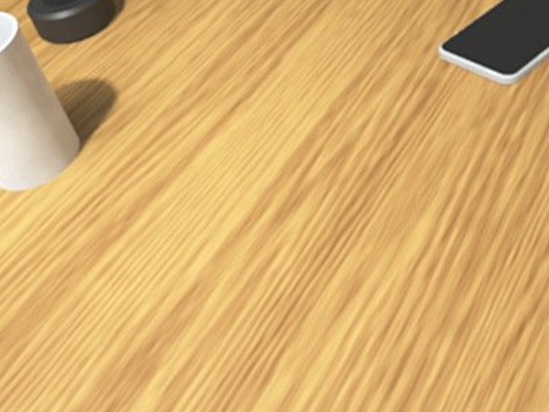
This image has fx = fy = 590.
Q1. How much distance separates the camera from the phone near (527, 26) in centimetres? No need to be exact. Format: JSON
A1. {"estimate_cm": 50}

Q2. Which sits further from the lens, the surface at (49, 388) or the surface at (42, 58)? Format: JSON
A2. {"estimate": "surface at (42, 58)"}

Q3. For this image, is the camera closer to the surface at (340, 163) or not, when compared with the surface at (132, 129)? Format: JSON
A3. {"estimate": true}

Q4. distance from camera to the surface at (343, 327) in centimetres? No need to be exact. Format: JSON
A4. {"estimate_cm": 35}

